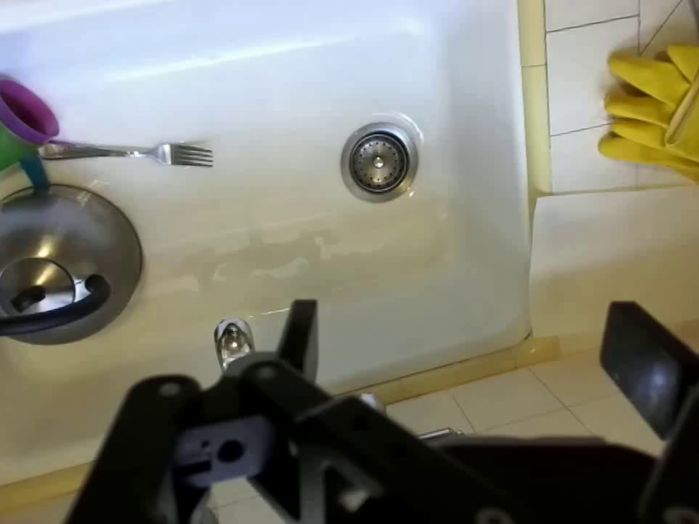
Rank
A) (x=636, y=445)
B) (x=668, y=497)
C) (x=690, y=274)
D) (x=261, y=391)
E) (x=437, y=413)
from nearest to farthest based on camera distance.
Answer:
(x=668, y=497) → (x=261, y=391) → (x=636, y=445) → (x=437, y=413) → (x=690, y=274)

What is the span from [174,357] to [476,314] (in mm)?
433

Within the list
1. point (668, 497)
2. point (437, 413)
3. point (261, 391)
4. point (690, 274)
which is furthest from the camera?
point (690, 274)

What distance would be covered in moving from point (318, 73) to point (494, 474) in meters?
0.675

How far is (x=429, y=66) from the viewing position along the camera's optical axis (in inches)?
28.40

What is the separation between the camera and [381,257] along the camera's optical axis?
795 millimetres

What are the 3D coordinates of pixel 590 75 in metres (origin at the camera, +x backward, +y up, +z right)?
(-0.628, 0.221, 0.285)

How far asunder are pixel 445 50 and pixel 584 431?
1.630 feet

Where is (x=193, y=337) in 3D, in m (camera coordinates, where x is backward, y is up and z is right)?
(-0.777, -0.109, -0.226)

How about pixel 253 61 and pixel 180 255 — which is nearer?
pixel 253 61

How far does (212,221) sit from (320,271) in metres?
0.168

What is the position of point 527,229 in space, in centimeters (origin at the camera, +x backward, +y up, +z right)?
(-65.6, 4.0, 22.0)

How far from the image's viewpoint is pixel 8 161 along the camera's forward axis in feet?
2.057

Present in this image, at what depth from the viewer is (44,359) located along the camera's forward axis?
738 millimetres

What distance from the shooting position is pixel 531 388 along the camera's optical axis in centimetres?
64.7

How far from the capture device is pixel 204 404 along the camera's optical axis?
0.362ft

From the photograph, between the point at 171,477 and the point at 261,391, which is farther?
the point at 261,391

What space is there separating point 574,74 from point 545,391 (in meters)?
0.378

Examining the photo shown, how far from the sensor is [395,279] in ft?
2.650

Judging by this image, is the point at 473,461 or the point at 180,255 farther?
the point at 180,255

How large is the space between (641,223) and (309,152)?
43.9 cm

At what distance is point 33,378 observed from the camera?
2.391 feet

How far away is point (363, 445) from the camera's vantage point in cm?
8.5
